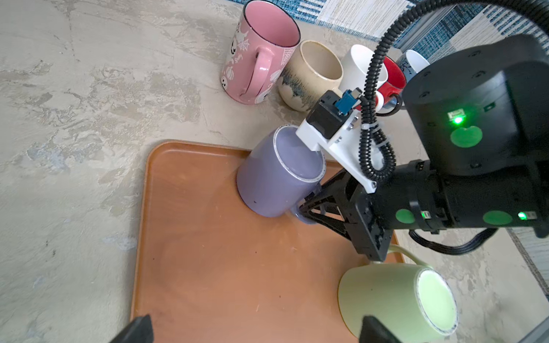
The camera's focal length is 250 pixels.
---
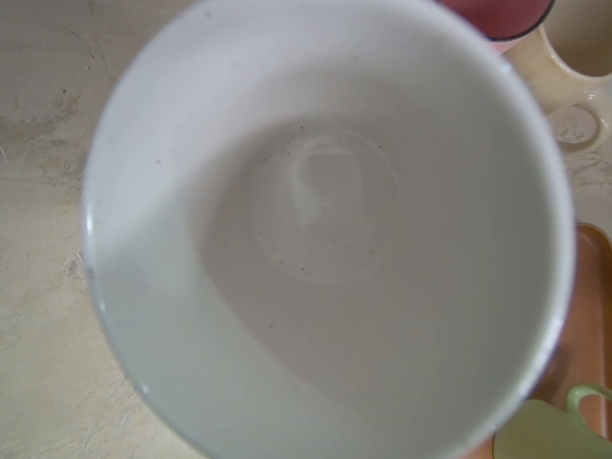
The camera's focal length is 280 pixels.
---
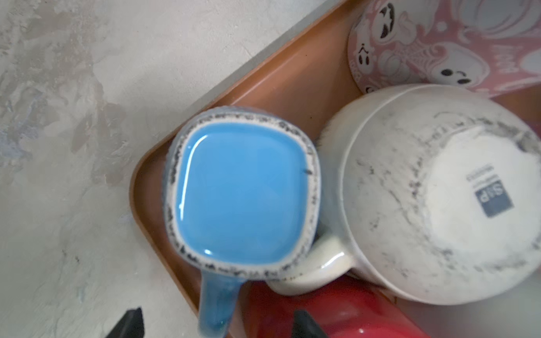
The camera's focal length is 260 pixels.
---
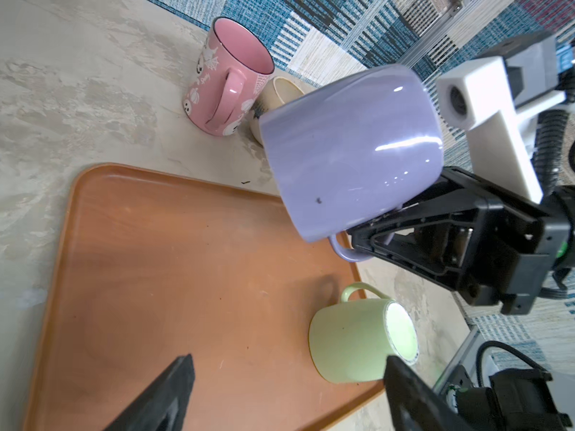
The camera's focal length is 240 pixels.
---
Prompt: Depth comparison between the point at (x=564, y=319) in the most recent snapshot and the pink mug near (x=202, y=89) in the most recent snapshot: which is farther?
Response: The point at (x=564, y=319) in the most recent snapshot

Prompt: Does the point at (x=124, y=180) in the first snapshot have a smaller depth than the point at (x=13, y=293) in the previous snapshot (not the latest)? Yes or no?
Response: No

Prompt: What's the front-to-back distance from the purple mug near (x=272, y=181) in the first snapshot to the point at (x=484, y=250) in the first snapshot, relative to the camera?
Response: 259 millimetres

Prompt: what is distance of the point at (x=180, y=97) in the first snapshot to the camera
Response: 355 millimetres

